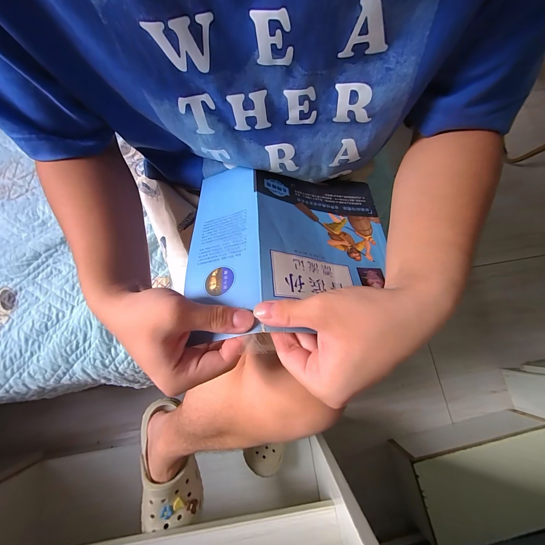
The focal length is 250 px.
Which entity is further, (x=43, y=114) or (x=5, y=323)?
(x=5, y=323)

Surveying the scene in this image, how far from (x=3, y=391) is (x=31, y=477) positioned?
1.551 ft

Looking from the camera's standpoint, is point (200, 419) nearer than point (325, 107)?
No

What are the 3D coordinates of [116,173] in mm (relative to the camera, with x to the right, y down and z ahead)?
(-177, -111, 281)

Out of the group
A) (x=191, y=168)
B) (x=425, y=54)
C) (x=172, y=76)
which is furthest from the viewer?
(x=191, y=168)

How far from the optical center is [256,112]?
236 mm

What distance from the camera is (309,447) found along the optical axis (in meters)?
0.749

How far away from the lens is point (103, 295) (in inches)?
7.97

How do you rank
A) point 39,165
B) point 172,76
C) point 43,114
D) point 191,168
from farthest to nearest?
point 191,168, point 39,165, point 43,114, point 172,76

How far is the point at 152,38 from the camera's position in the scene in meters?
0.182

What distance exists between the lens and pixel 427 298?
0.153 meters

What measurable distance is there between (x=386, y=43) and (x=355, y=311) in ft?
0.664

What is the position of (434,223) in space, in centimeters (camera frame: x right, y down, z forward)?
(12.4, -3.7, 19.1)

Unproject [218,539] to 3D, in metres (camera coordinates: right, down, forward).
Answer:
(-0.110, 0.546, 0.509)

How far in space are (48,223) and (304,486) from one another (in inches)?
34.75

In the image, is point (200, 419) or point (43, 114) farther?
point (200, 419)

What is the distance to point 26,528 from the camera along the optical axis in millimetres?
601

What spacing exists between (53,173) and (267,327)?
0.877ft

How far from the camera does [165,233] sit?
371mm

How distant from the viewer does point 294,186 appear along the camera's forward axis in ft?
1.049

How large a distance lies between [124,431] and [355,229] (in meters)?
1.004

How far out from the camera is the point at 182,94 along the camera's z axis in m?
0.220

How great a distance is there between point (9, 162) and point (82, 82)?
1.593 feet
